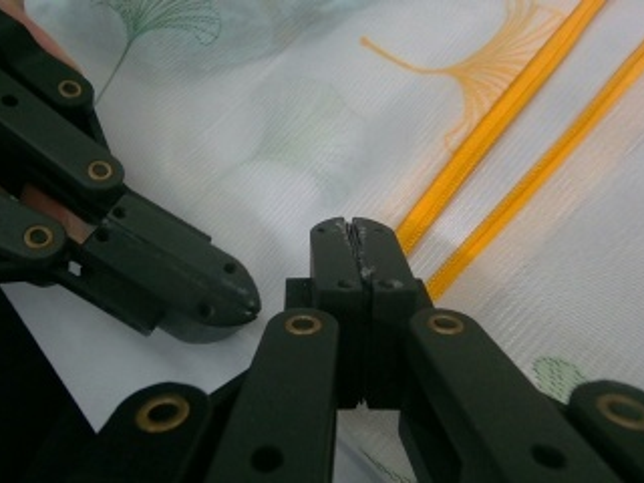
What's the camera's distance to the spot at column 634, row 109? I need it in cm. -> About 10.8 centimetres.
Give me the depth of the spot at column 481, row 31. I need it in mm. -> It's about 127 millimetres away.
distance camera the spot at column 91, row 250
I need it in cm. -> 9.4 centimetres or so.
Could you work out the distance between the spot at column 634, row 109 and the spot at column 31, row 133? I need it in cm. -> My estimate is 14.2 centimetres.
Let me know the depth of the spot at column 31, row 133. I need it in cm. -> About 9.5 centimetres from the camera.
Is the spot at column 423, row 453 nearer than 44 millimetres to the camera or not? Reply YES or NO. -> NO
